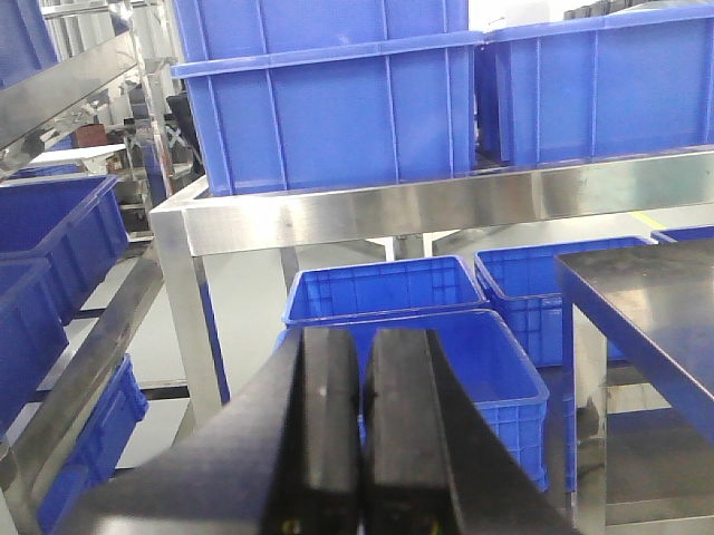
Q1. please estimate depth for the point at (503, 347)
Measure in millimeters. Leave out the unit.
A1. 973

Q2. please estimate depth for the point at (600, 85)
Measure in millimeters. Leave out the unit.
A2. 639

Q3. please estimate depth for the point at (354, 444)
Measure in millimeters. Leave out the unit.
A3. 87

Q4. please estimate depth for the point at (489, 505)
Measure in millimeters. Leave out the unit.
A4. 65

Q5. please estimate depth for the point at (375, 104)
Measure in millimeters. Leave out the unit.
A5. 632

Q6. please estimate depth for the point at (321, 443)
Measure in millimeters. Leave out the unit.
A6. 86

